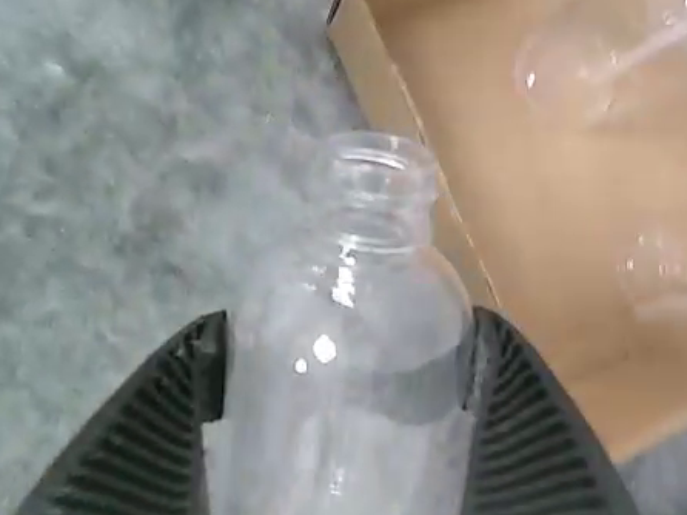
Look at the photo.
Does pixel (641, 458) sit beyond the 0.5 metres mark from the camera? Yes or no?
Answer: No.
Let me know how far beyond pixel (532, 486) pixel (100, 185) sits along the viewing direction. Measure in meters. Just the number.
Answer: 0.129
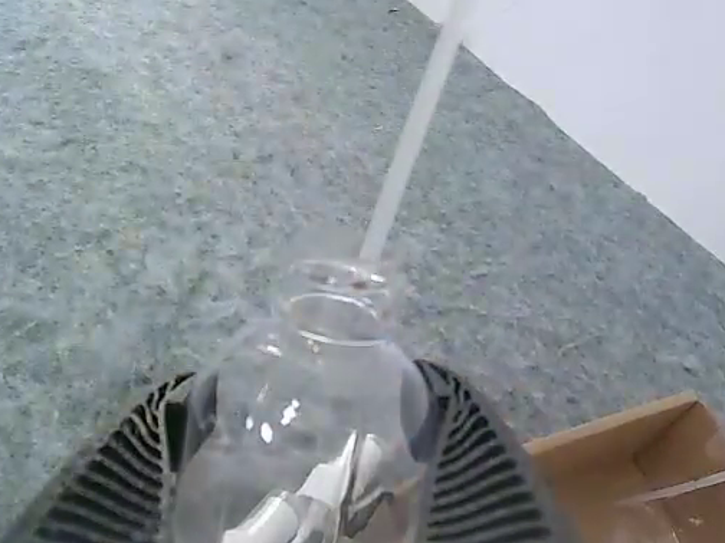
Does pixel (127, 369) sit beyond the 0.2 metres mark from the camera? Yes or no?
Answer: Yes.
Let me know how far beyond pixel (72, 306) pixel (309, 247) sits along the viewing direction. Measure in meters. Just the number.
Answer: 0.052
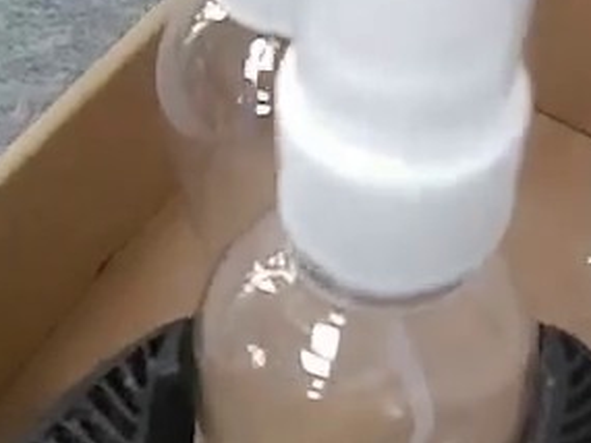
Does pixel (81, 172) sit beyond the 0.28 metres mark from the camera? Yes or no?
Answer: No.
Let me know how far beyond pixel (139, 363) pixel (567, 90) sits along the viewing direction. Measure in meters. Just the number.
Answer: 0.145
